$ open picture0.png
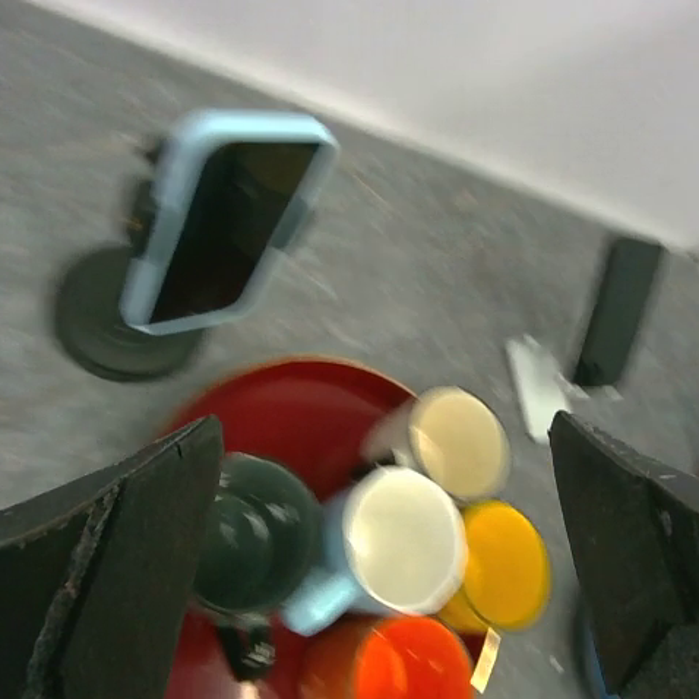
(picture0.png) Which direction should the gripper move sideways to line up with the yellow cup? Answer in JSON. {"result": "right"}
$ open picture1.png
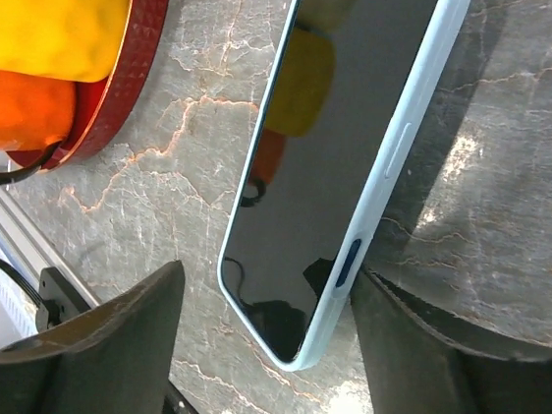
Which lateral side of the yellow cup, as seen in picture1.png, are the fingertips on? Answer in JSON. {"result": "right"}
